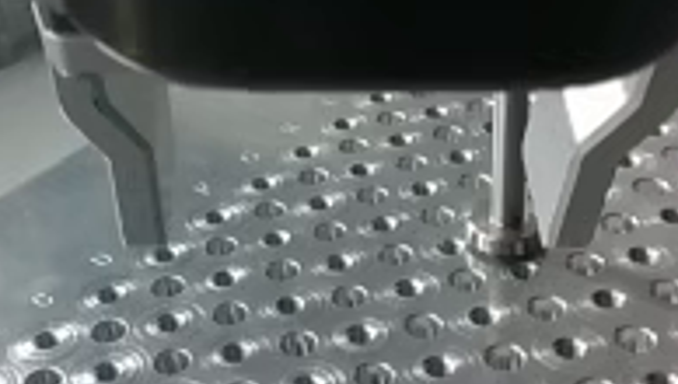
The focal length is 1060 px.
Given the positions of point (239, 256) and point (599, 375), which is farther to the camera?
point (239, 256)

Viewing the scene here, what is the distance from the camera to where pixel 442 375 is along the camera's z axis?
230 millimetres

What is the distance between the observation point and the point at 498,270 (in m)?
0.258

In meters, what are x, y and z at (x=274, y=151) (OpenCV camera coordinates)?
(-0.019, -0.012, 0.313)

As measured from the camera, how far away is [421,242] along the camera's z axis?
0.270 meters

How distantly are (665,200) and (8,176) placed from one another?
1.520 m

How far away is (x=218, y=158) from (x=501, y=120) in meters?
0.097

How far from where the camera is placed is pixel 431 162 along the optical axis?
0.994ft

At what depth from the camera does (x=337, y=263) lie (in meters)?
0.267

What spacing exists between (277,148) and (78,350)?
0.325 feet

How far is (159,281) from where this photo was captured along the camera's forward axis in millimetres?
261

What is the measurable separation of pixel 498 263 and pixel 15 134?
1643 mm

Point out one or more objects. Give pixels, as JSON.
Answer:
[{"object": "thin post", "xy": [508, 155]}]

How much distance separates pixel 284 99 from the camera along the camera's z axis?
341 mm

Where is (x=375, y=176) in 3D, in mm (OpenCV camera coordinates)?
(10, -4, 297)

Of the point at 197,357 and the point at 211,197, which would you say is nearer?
the point at 197,357

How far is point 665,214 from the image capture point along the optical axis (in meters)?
0.276

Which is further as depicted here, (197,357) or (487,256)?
(487,256)
